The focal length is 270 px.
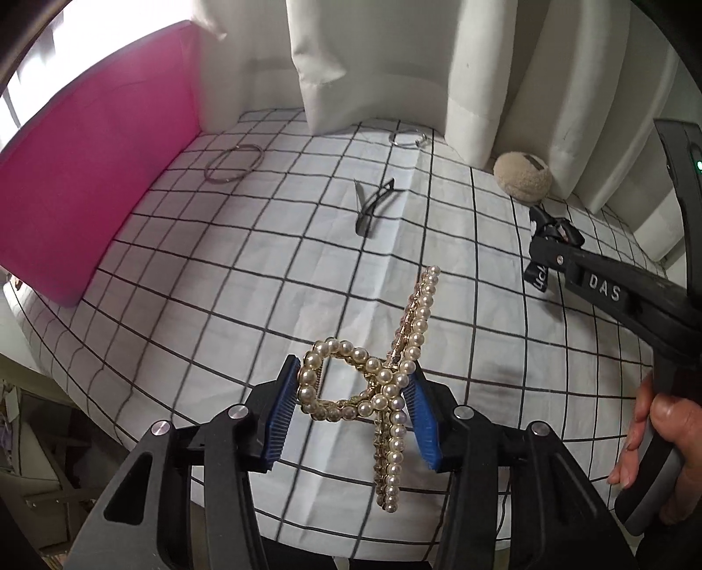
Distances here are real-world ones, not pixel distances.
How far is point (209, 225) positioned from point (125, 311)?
11.1 centimetres

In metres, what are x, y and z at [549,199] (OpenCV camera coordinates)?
(0.242, -0.114, 0.249)

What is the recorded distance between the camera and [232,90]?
257 mm

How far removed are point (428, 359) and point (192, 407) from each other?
16.0 centimetres

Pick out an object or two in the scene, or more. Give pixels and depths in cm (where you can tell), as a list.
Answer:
- beige fuzzy round pouch (522, 176): 21.3 cm
- checked cloth (263, 263): 19.6 cm
- thin bangle (235, 163)
- dark snap hair clip (373, 206): 22.4 cm
- pink box (88, 158)
- silver bangle (408, 138)

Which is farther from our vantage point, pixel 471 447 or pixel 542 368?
pixel 542 368

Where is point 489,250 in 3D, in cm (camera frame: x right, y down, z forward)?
(11.8, -3.6, 20.7)

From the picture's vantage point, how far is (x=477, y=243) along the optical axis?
21.1 centimetres

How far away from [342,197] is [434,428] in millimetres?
202

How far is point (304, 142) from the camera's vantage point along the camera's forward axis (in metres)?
0.273

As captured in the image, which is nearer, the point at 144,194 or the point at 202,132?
the point at 144,194

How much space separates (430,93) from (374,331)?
302 millimetres

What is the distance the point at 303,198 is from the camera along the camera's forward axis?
22.7cm

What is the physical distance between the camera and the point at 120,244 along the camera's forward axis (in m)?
0.209

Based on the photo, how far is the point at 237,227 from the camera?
0.213m

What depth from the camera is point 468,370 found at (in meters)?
0.162

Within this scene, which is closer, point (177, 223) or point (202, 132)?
point (177, 223)

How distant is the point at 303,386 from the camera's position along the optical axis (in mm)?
94
